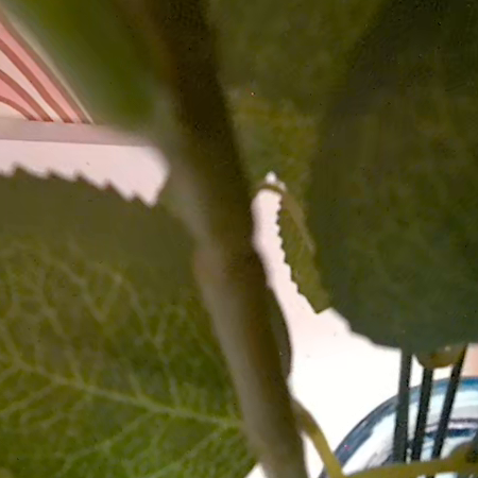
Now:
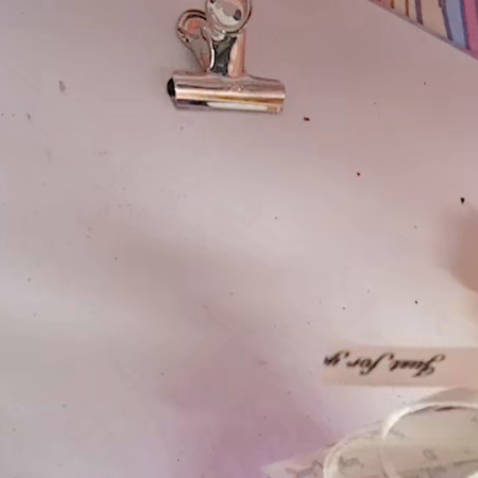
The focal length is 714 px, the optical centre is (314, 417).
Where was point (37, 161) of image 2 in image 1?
out of view
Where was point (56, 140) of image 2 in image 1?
out of view
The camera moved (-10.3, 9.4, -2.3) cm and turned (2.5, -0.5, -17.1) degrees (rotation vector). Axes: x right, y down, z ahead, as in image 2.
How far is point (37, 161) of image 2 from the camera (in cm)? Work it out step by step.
Same point in image 1: out of view, so can't triangulate
Depth ~ 29.7 cm
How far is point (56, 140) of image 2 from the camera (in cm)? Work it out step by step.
Same point in image 1: out of view, so can't triangulate
Depth ~ 30.7 cm
